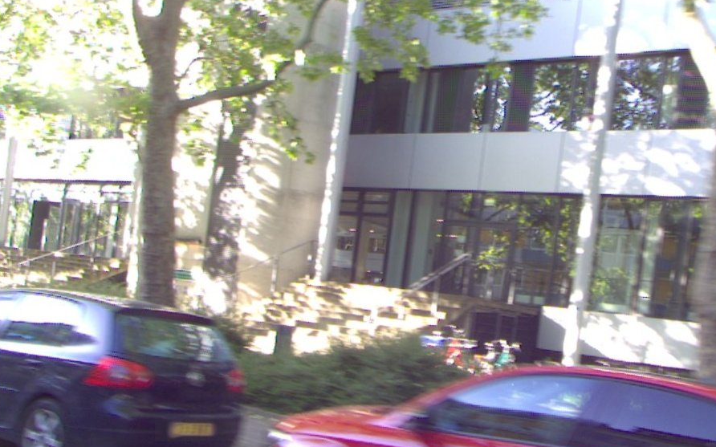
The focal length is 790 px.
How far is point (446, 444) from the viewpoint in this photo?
14.2ft

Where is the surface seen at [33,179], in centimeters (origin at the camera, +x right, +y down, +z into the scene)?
(-1453, -178, 3772)

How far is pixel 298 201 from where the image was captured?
878 inches

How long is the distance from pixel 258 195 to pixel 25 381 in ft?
52.3

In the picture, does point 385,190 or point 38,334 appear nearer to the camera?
point 38,334

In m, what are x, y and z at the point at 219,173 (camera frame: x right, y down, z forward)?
(-3.87, -1.31, 23.33)

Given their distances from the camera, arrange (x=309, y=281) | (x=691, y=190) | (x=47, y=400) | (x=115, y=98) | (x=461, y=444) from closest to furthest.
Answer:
(x=461, y=444)
(x=47, y=400)
(x=115, y=98)
(x=691, y=190)
(x=309, y=281)

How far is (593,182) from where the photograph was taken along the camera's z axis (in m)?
17.5

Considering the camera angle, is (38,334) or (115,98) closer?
(38,334)

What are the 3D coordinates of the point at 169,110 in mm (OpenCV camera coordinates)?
(-2870, -1644, 12888)

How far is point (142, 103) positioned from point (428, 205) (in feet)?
47.9

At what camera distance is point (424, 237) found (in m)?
25.8

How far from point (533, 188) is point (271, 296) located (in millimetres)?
7943

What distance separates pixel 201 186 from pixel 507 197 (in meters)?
9.30

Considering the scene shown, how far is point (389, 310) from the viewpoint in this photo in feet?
61.6

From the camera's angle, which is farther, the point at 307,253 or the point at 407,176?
the point at 407,176

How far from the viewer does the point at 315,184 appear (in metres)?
22.6

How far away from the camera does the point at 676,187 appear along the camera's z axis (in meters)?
20.2

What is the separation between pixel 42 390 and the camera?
6.32 metres

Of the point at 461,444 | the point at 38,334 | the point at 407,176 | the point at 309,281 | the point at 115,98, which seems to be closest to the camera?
the point at 461,444

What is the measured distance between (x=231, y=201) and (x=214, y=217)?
73 cm

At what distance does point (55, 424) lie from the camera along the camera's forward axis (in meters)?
6.21

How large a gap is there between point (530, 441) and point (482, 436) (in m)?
0.27
